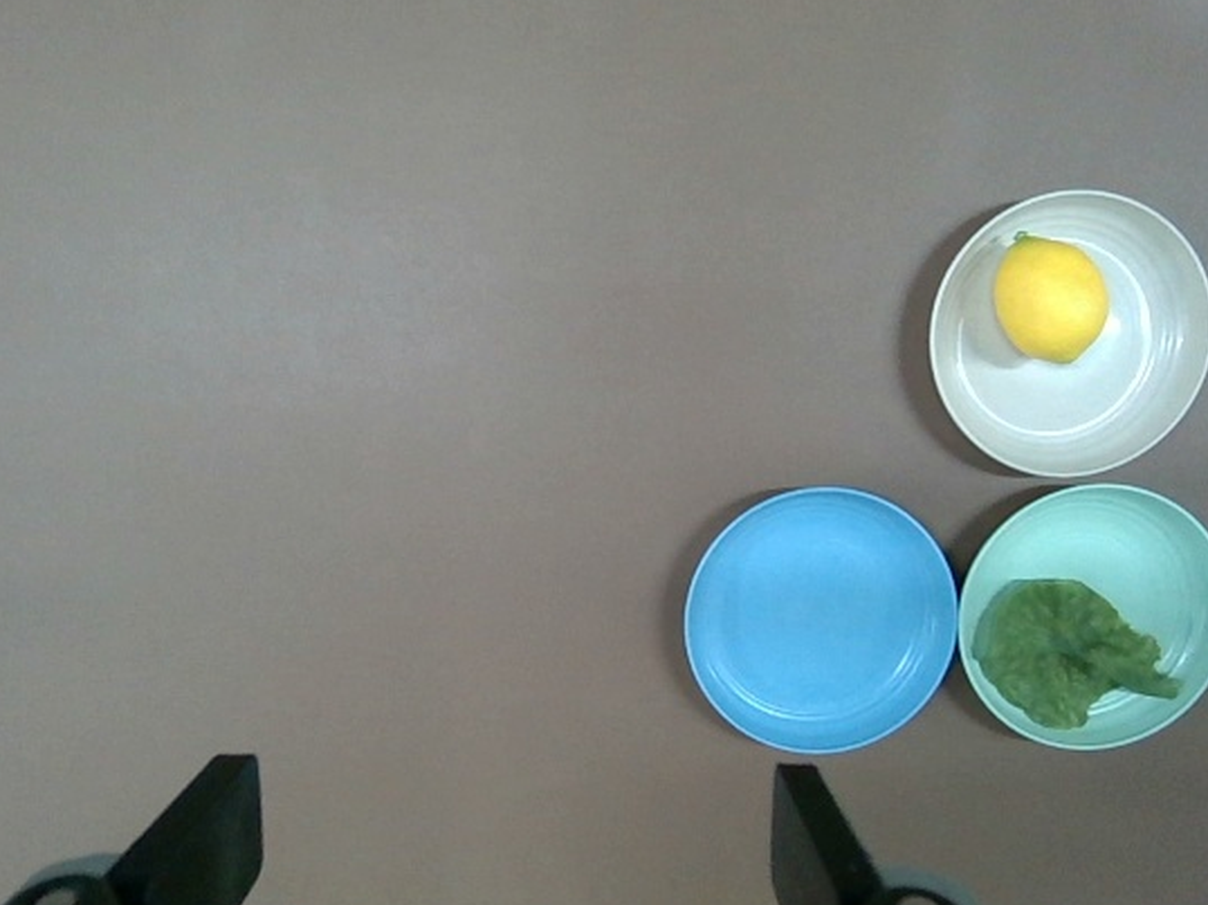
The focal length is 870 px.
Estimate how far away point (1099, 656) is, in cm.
63.7
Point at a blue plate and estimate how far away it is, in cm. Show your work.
Pixel: (822, 596)
Endpoints: (685, 620), (955, 620)
Span in pixels = 955 - 685 = 270 px
Actual span ~ 19.7 cm
Distance from the camera = focal length * actual span / span in pixels = 870 * 19.7 / 270 = 63.5 cm
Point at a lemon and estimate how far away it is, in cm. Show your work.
Pixel: (1051, 297)
Endpoints: (1038, 358), (1063, 244)
Span in pixels = sqrt((1063 - 1038)**2 + (358 - 244)**2) = 117 px
Actual span ~ 7.5 cm
Distance from the camera = focal length * actual span / span in pixels = 870 * 7.5 / 117 = 55.8 cm
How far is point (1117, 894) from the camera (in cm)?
67.5
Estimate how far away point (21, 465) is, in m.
0.650
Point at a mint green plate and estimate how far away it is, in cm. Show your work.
Pixel: (1121, 540)
Endpoints: (1095, 486), (1095, 748)
Span in pixels = 748 - 486 = 262 px
Actual span ~ 19.8 cm
Distance from the camera = focal length * actual span / span in pixels = 870 * 19.8 / 262 = 65.7 cm
